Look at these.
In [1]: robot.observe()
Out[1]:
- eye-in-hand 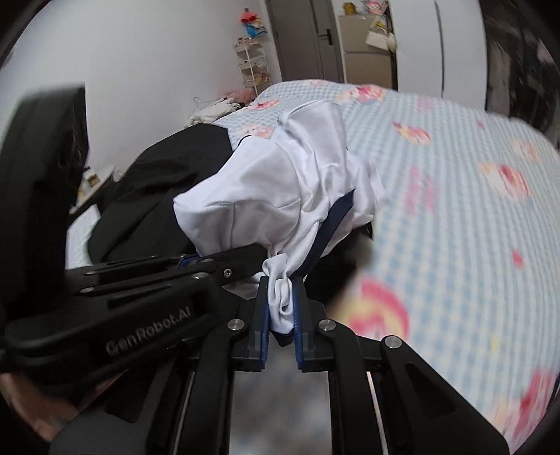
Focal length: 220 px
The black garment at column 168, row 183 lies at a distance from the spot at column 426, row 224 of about 41 cm.
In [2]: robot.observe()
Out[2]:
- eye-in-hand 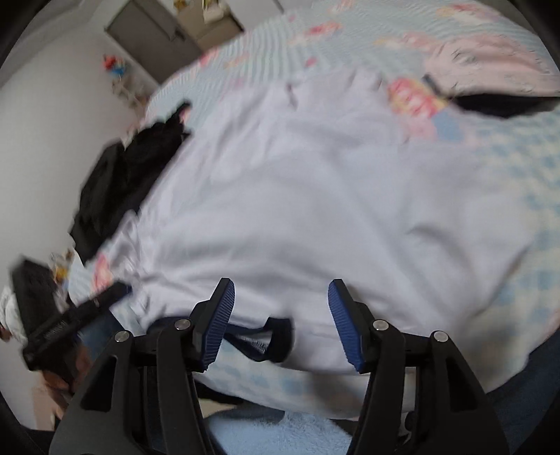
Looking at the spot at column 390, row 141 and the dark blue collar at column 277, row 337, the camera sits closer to the dark blue collar at column 277, row 337.
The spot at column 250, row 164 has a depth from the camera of 27 cm.
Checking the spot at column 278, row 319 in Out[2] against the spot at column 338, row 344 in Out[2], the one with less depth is the spot at column 338, row 344 in Out[2].
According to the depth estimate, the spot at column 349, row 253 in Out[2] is 15 cm from the camera.
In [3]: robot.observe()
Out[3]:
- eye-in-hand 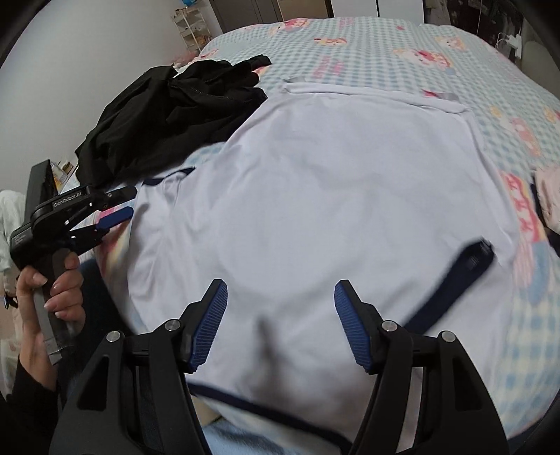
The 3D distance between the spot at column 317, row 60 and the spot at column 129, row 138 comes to 48 cm.
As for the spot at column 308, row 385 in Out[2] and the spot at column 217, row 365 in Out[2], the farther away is the spot at column 217, row 365 in Out[2].
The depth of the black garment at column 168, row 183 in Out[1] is 28 cm.
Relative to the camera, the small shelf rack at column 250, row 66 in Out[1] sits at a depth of 185 cm.
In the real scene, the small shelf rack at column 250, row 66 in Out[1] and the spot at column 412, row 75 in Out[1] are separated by 163 cm, point to point.
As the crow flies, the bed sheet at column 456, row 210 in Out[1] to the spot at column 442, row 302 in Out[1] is 20 cm.
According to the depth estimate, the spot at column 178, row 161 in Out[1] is 31 cm from the camera.
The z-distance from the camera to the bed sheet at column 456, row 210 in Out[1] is 30 cm.
